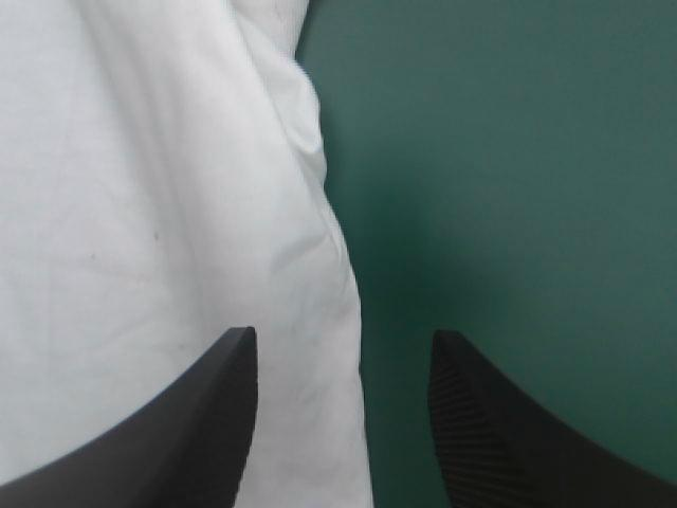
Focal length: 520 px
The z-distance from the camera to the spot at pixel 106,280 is 195 mm.
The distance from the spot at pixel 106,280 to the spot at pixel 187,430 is 134 mm.
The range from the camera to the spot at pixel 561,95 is 181 mm.
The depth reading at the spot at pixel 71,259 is 194 mm.
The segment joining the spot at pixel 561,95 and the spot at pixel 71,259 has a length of 184 mm.
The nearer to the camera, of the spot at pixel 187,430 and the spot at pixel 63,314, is the spot at pixel 187,430.
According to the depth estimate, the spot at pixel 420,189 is 187 mm from the camera.
